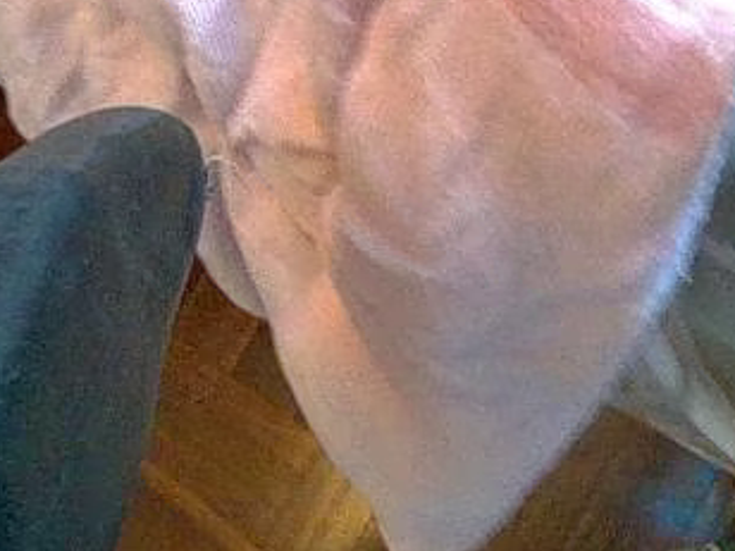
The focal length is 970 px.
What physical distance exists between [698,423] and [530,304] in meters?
0.058

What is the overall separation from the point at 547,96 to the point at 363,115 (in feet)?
0.082

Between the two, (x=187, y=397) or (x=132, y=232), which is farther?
(x=187, y=397)

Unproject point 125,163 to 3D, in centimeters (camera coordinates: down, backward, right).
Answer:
(-1.0, -8.5, -2.1)

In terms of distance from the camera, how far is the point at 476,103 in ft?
0.279

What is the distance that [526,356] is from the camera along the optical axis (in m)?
0.103

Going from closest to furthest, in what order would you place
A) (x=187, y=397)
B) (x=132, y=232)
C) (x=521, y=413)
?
(x=132, y=232) < (x=521, y=413) < (x=187, y=397)

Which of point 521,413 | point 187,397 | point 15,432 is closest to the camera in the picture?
point 15,432

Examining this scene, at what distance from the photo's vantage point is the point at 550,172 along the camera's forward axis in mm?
83

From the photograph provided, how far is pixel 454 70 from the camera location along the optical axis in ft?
0.282

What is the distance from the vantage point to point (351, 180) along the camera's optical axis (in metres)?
0.105

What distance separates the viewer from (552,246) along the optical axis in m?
0.086

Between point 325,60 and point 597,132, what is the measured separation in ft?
0.138

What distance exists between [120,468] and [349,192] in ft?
0.129

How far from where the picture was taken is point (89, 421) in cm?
7.4

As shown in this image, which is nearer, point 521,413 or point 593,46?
point 593,46

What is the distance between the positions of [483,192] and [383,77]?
0.056 ft

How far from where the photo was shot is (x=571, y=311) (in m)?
0.092

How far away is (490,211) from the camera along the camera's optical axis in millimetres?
89

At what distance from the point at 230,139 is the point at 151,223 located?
47 mm

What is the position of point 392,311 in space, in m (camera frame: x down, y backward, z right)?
(0.004, -0.112, 0.003)

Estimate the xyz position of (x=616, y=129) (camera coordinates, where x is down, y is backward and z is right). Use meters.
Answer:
(-0.012, -0.077, 0.021)

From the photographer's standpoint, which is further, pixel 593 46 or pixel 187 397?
pixel 187 397
